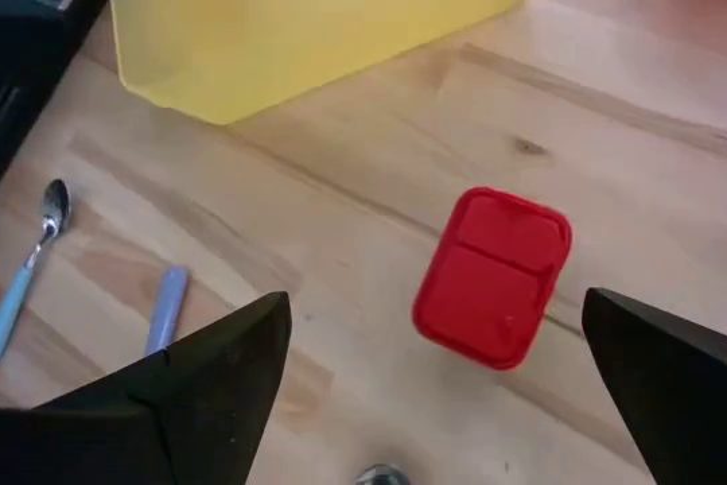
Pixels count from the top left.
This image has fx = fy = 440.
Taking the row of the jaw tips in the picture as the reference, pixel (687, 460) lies below it.
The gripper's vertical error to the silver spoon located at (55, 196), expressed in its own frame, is 29 mm down.
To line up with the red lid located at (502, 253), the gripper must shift right.
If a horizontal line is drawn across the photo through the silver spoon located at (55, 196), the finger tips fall below it.
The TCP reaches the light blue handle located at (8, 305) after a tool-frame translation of 305 mm left, 103 mm down and 188 mm forward.
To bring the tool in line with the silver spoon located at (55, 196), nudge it left.
